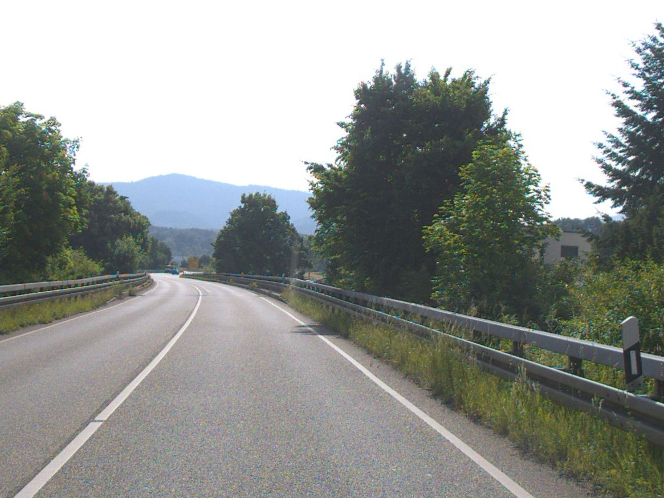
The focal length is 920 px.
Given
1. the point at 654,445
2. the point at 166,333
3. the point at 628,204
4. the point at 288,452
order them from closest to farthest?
the point at 654,445 → the point at 288,452 → the point at 166,333 → the point at 628,204

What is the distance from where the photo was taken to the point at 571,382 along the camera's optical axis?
867cm

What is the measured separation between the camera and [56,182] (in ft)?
114

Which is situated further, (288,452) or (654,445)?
(288,452)

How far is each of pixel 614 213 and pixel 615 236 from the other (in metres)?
3.83

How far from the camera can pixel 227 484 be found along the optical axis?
22.1 feet

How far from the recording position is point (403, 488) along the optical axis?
6662mm

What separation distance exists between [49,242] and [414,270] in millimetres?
15021

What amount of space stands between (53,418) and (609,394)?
5427 mm

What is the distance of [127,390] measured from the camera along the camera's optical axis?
38.0 feet

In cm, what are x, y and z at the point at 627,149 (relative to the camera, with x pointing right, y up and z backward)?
(1440, 464, -4599)

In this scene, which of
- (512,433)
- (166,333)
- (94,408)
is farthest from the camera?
(166,333)

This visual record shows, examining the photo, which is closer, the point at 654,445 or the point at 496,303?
the point at 654,445

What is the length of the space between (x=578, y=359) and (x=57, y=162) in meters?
29.5

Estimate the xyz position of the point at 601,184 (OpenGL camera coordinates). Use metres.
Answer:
(13.11, 2.96, -45.86)

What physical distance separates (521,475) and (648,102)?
130ft

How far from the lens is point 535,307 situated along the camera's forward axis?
17.3 metres

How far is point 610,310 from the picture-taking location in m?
11.1

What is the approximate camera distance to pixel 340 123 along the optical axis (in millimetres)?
31030

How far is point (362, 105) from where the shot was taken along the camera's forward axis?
31.1 m

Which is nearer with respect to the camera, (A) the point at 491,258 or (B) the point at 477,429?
(B) the point at 477,429

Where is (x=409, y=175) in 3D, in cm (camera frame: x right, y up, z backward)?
(226, 204, -2715)

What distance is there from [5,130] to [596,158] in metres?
25.9
